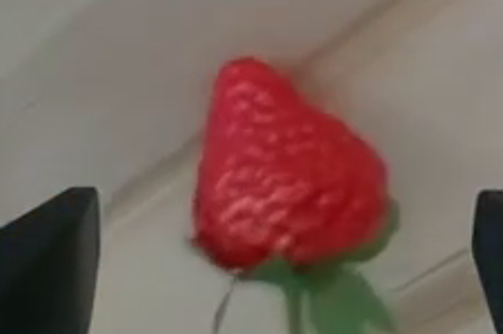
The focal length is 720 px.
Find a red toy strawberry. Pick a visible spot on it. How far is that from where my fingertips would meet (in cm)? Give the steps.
Where the fingertips would meet: pixel (291, 220), depth: about 11.0 cm
Red toy strawberry: pixel (294, 219), depth: about 10.8 cm
Forward = object depth - fingertip depth = 10.8 - 11.0 = -0.2 cm
Right of the fingertips: about 0.0 cm
Down from the fingertips: about 0.0 cm
Straight-line distance = sqrt(forward^2 + right^2 + down^2) = sqrt((-0.2)^2 + 0.0^2 + 0.0^2) = 0.2 cm
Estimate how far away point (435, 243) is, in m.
0.147
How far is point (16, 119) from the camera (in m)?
0.130
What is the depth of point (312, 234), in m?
0.109
